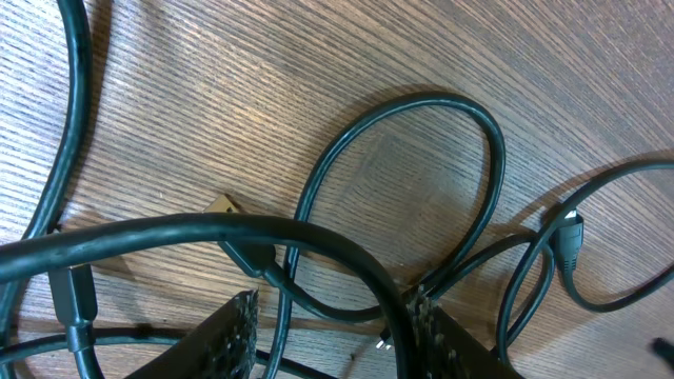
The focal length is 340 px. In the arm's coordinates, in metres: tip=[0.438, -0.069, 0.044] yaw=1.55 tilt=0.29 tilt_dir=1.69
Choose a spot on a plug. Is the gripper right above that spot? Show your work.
Plug: pixel (567, 236)
Going straight down, the gripper lands at: (299, 221)
Error right in the image ≈ 0.152 m
Error up in the image ≈ -0.031 m
Image right, in the arm's axes = (cos(yaw), sin(yaw)) = (cos(1.55), sin(1.55)) = (0.021, 1.000)
Image up, in the arm's axes = (-sin(yaw), cos(yaw)) = (-1.000, 0.021)
Move = error right × image right + error up × image up = 0.152 × (0.021, 1.000) + (-0.031) × (-1.000, 0.021) = (0.034, 0.151) m
New position = tip + move = (0.438, -0.069) + (0.034, 0.151) = (0.472, 0.082) m
Length of the move = √(0.034² + 0.151²) = 0.155 m
Lined up (within 0.02 m)? 0.155 ≥ 0.02, so no
